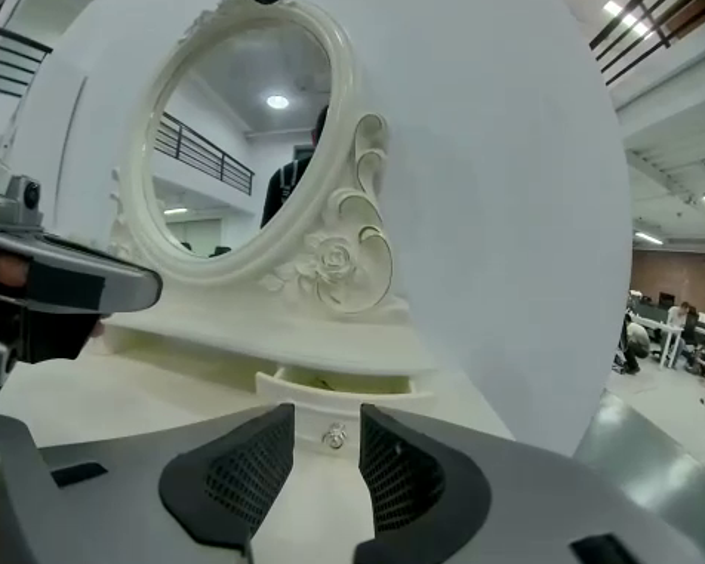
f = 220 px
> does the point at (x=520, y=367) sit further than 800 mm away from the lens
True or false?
False.
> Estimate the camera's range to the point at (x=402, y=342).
272 mm.
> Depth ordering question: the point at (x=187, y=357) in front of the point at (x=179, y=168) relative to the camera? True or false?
True.
